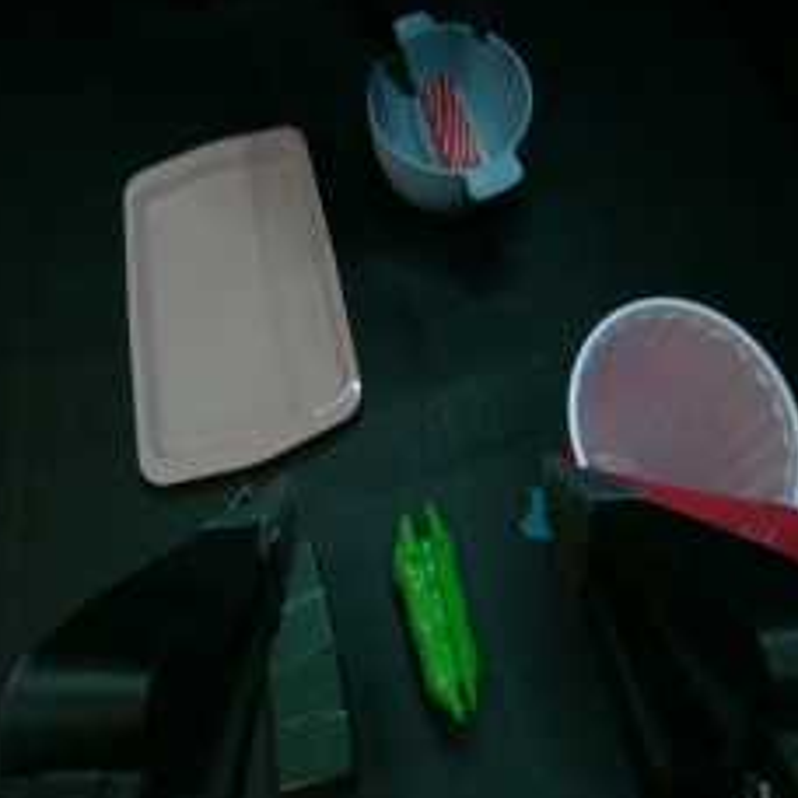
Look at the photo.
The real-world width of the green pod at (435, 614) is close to 0.034 metres.
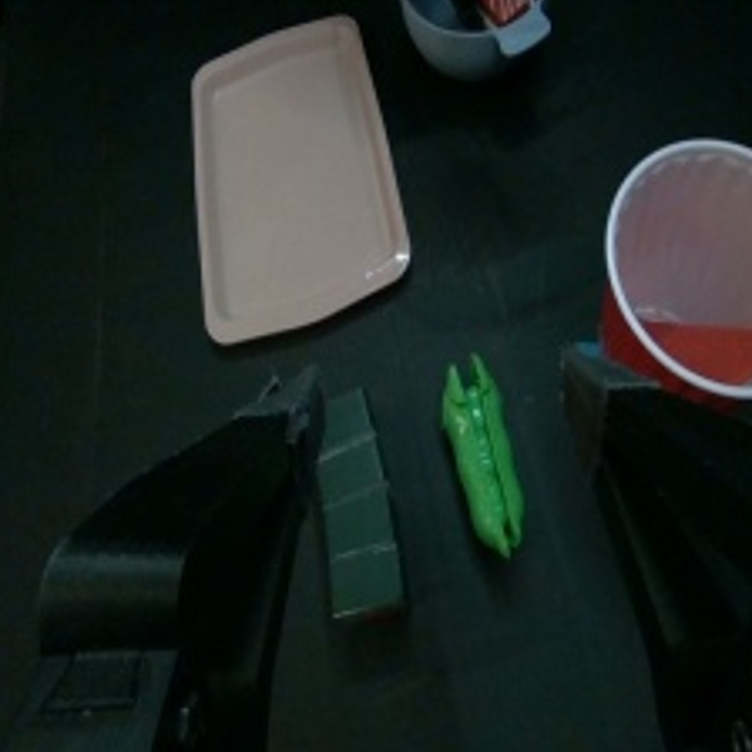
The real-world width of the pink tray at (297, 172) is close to 0.153 metres.
